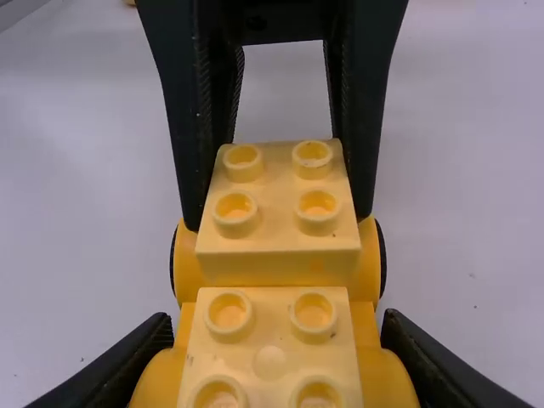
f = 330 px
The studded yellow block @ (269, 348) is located 3.3 cm from the end effector's fingertips.
